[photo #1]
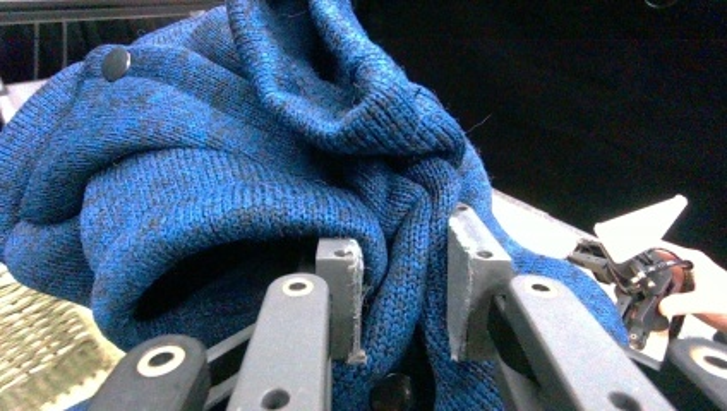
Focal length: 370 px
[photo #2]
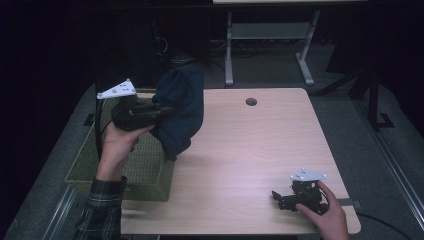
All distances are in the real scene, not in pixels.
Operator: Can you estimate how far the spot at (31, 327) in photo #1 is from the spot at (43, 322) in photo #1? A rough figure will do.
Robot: Somewhere around 8 mm.
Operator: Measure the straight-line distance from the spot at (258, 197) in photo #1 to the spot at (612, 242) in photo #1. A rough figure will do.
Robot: Looks like 411 mm.
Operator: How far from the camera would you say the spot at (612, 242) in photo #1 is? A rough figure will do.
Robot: Depth: 380 mm.
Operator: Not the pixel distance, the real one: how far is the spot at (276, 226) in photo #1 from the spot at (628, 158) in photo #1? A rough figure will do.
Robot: I'd say 1134 mm.
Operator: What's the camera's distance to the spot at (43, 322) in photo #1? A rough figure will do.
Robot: 324 mm, roughly.
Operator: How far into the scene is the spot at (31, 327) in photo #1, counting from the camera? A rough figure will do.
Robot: Looks like 319 mm.
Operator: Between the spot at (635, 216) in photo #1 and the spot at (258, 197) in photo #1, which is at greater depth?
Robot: the spot at (635, 216) in photo #1
